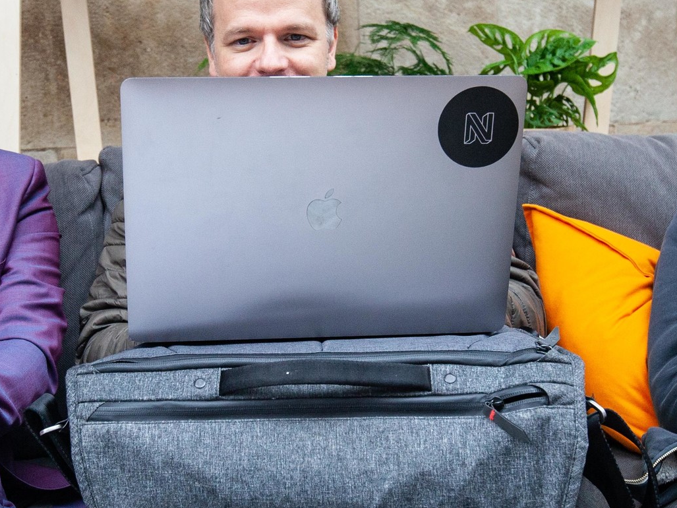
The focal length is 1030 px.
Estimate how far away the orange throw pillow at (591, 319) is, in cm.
147.0
